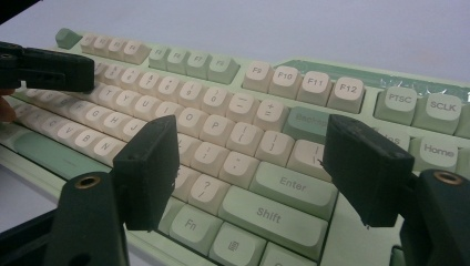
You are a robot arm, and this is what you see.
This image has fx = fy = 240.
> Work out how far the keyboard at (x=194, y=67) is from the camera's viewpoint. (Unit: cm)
17.3 centimetres.
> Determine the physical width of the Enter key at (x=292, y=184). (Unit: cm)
1.6 centimetres.
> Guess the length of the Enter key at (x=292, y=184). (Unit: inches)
1.5 inches.
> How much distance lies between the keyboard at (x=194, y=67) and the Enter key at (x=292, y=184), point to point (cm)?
10.7 centimetres.
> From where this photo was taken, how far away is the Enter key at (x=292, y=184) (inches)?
4.7 inches.
